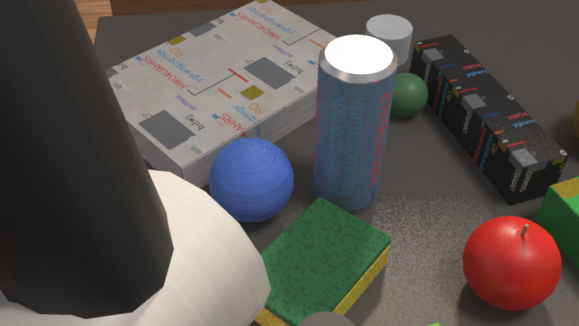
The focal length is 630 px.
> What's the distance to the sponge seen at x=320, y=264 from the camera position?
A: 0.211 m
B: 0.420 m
B
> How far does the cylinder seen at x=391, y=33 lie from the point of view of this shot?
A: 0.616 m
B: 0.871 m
A
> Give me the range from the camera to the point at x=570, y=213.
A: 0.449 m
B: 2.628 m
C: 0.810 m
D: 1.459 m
A
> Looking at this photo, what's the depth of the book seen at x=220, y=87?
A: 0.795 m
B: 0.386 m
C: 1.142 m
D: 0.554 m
D
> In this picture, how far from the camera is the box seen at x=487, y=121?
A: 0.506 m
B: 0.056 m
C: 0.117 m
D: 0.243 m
A
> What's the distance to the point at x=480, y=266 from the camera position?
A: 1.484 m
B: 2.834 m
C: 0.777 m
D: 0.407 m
D
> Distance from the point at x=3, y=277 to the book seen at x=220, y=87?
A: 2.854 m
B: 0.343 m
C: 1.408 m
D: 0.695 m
B
